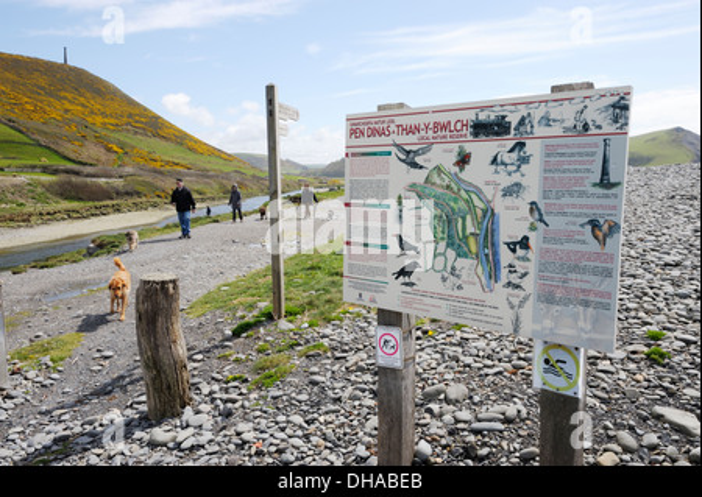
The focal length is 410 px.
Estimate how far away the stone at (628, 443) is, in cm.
428.9
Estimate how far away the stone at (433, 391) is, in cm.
556.6
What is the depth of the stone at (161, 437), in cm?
529.7
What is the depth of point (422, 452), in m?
4.535
